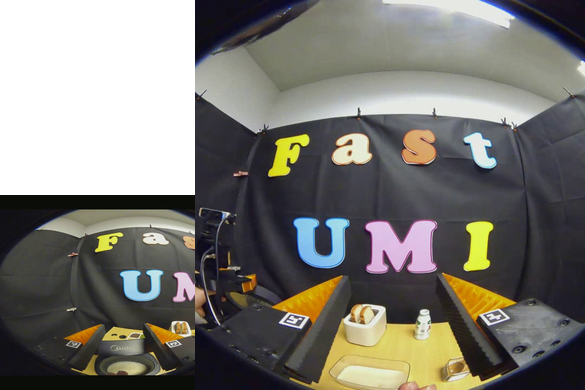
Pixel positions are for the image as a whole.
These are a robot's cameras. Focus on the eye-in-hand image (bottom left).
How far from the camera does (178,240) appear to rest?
1.097ft

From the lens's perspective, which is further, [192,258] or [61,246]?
[61,246]

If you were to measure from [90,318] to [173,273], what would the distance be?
3.038 ft

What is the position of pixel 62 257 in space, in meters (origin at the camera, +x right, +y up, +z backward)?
(-0.389, 0.390, -0.778)

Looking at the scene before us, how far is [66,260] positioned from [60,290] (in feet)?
1.13

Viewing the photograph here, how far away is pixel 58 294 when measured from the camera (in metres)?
0.80

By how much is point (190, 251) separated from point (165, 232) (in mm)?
285

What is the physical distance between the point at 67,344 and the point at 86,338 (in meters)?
0.03

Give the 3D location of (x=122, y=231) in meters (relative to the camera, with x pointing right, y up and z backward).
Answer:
(0.170, 0.649, -0.587)

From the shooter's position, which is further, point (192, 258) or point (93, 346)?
point (192, 258)

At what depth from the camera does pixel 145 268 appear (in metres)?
0.55

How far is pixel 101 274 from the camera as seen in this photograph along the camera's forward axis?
0.75 meters

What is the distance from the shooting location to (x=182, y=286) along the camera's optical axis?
402 mm

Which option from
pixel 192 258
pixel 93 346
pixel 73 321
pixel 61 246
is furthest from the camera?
pixel 73 321

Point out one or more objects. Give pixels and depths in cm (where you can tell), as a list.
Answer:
- table (115, 331): 76.0 cm
- white toaster (180, 328): 29.5 cm
- small divided dish (135, 335): 64.5 cm
- rice cooker (127, 357)

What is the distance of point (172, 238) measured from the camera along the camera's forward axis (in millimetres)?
367

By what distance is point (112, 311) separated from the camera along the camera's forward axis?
0.75 meters

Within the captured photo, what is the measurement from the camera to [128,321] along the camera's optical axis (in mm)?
682
